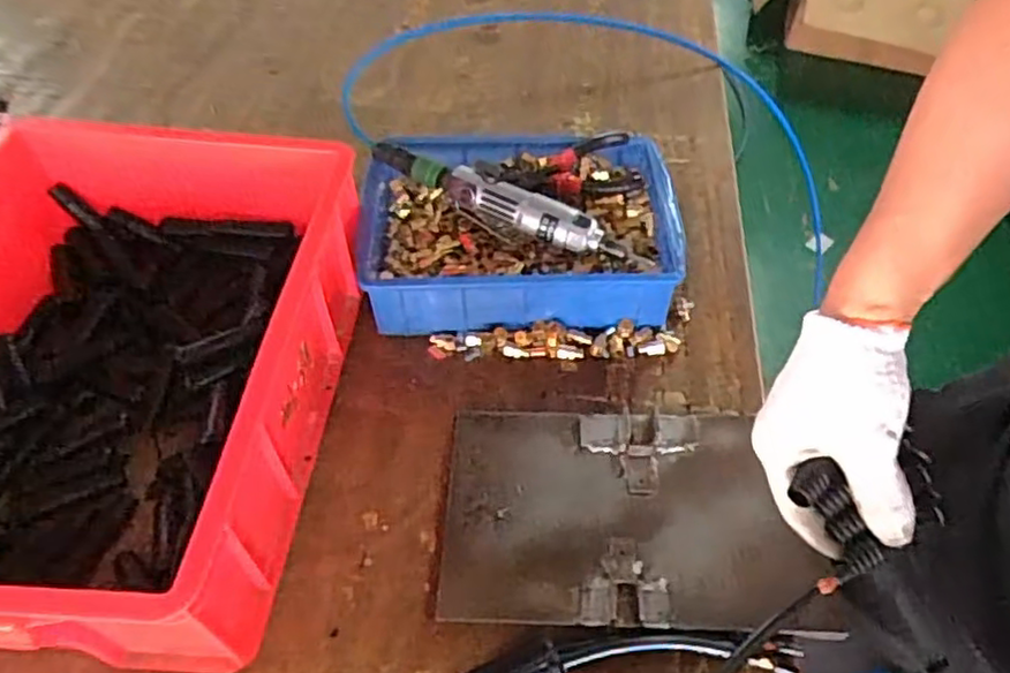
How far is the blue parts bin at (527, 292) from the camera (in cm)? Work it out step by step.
Opposite edges: (355, 238), (685, 230)
Actual size ≈ 32.4 cm
Apparent size = √((685 - 355)² + (238 - 230)²) = 330 px
Focal length ≈ 750 px
Distance = focal length × actual size / apparent size = 750 × 32.4 / 330 = 73.6 cm
